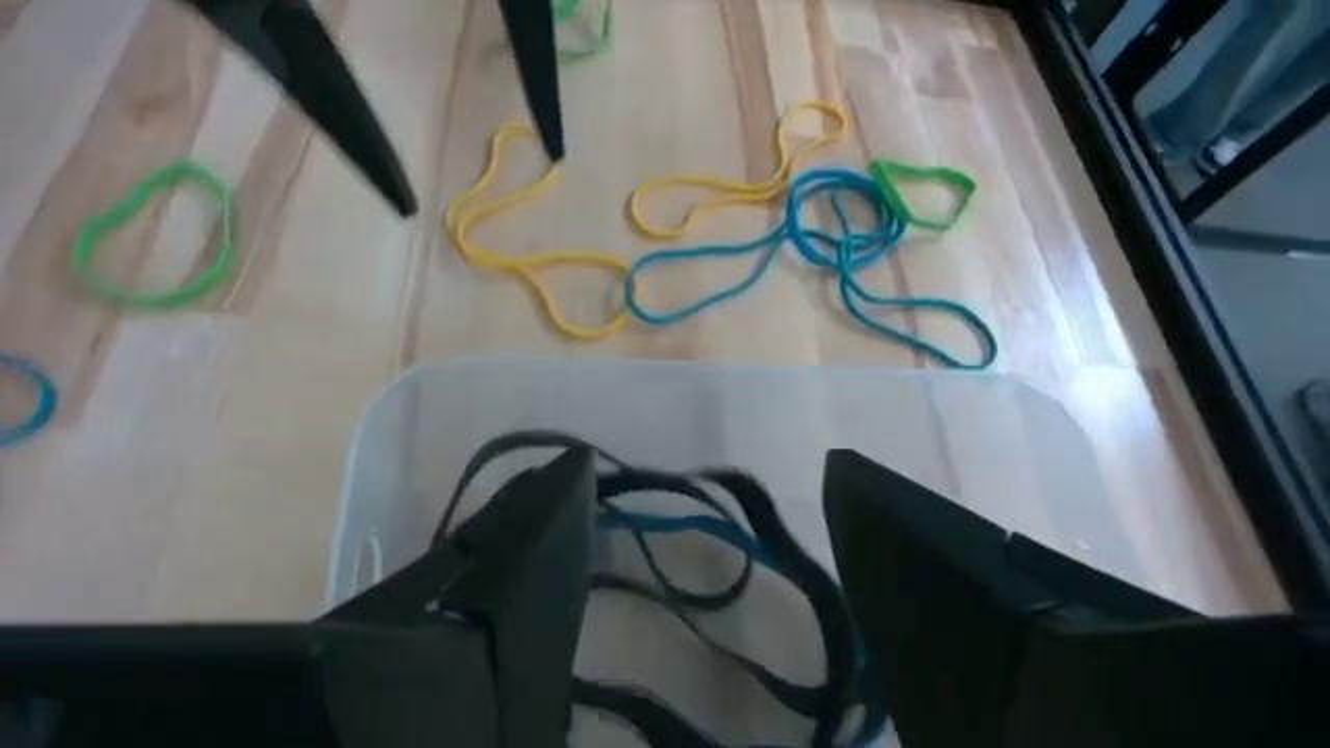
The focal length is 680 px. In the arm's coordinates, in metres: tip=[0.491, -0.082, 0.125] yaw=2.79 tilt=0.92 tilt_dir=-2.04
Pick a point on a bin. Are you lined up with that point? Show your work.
Bin: at (686, 375)
Going straight down, the gripper lands at: (630, 637)
Error right in the picture ≈ 0.020 m
Error up in the picture ≈ 0.100 m
Picture right, in the arm's axes = (cos(yaw), sin(yaw)) = (cos(2.79), sin(2.79)) = (-0.939, 0.344)
Picture up, in the arm's axes = (-sin(yaw), cos(yaw)) = (-0.344, -0.939)
Move = error right * picture right + error up * picture up = 0.020 * (-0.939, 0.344) + 0.100 * (-0.344, -0.939) = (-0.053, -0.087) m
New position = tip + move = (0.491, -0.082) + (-0.053, -0.087) = (0.438, -0.169) m
Distance to move = sqrt((-0.053)^2 + (-0.087)^2) = 0.102 m
Lined up (within 0.02 m)? 0.102 >= 0.02, so no
